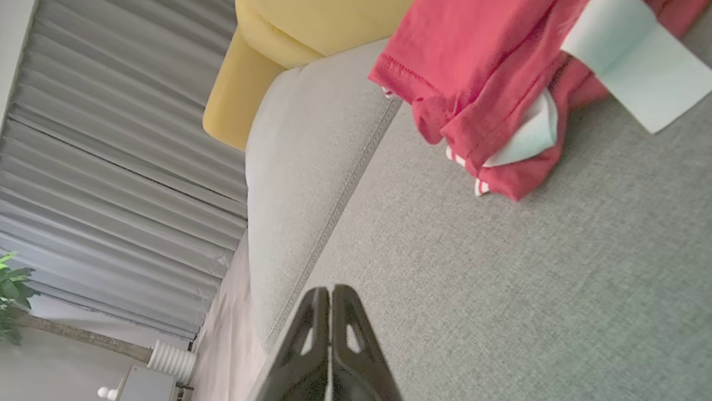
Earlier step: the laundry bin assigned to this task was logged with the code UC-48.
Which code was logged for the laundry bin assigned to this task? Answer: The laundry bin was logged with the code UC-48.
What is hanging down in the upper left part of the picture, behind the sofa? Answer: A grey pleated curtain
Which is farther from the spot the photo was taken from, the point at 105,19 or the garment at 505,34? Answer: the point at 105,19
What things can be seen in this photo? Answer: Sofa, red cloth, yellow cushion, curtain, plant, floor, gripper
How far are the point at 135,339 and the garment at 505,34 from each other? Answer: 4.17 meters
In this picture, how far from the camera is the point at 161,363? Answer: 3.13 meters
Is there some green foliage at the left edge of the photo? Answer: Yes, there is
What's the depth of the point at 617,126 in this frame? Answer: 0.18 meters
